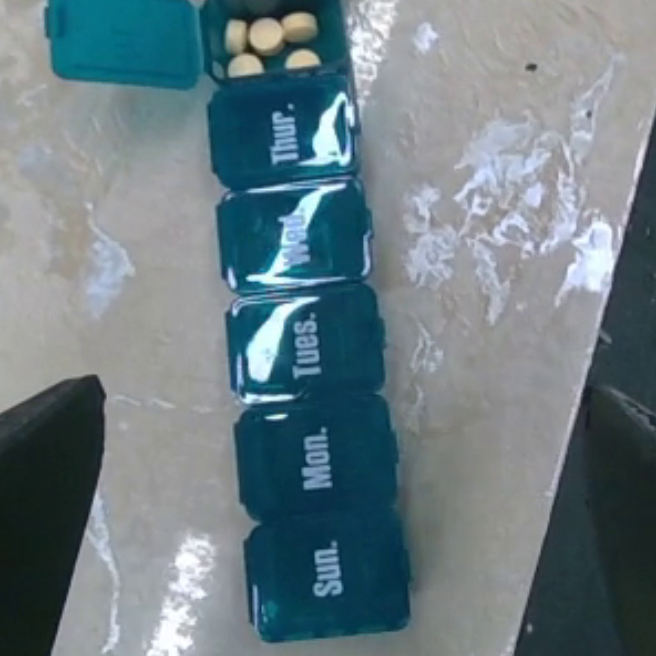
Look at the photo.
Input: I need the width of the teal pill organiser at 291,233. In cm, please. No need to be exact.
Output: 3 centimetres
